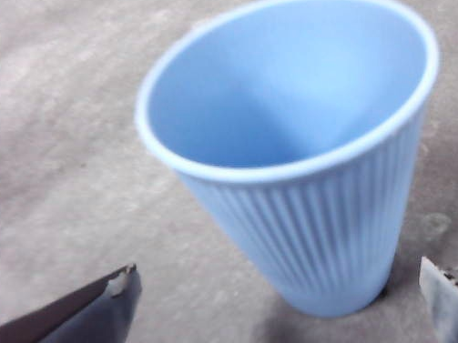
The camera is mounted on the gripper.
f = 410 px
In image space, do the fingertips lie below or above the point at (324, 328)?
above
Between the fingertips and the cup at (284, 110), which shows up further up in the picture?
the cup at (284, 110)
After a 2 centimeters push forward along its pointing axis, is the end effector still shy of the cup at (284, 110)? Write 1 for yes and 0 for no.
1
